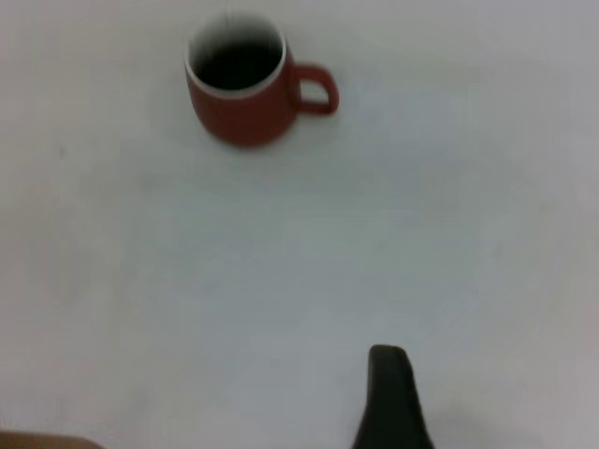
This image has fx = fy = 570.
What's the cup's width in inches? Digits only.
3.7
Can you tell how far the coffee is from the camera in inches? Digits only.
20.3
